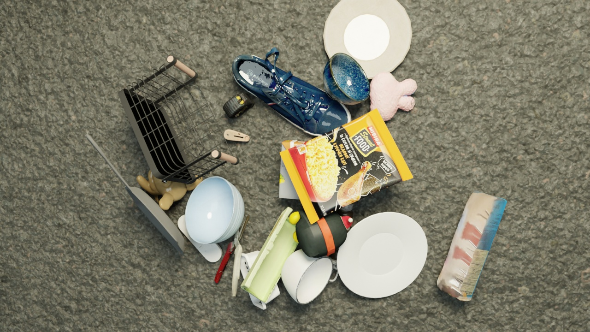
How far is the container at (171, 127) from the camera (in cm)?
89.6
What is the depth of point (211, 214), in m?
0.914
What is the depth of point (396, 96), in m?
0.889
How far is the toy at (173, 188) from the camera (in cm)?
97.0
